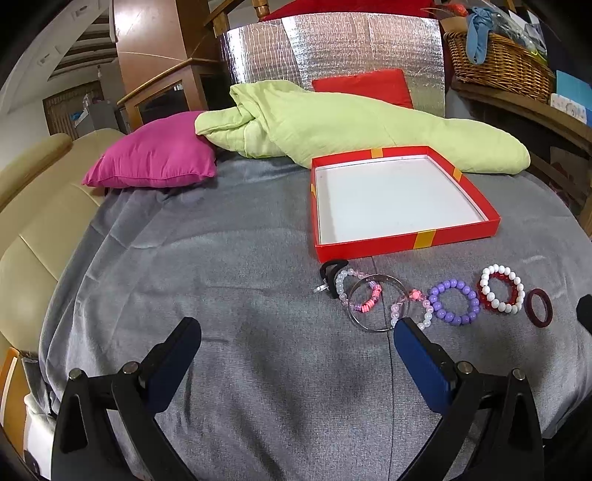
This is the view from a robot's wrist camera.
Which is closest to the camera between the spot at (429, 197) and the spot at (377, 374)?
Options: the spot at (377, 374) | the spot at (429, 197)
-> the spot at (377, 374)
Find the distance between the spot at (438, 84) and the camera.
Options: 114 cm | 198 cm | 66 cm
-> 66 cm
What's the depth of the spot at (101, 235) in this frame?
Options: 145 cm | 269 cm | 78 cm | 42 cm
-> 42 cm
